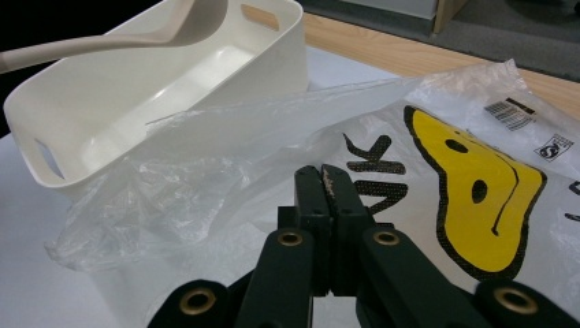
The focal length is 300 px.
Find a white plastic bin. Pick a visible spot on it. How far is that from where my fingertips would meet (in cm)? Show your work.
Where the fingertips would meet: pixel (313, 181), depth: about 11.2 cm
White plastic bin: pixel (81, 110), depth: about 35.4 cm
Forward = object depth - fingertip depth = 35.4 - 11.2 = 24.2 cm
Right of the fingertips: about -25.9 cm
Down from the fingertips: about -7.1 cm
Total distance = sqrt(forward^2 + right^2 + down^2) = sqrt(24.2^2 + (-25.9)^2 + (-7.1)^2) = 36.2 cm
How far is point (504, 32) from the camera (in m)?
1.259
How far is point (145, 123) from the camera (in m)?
0.377
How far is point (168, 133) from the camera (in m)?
0.230
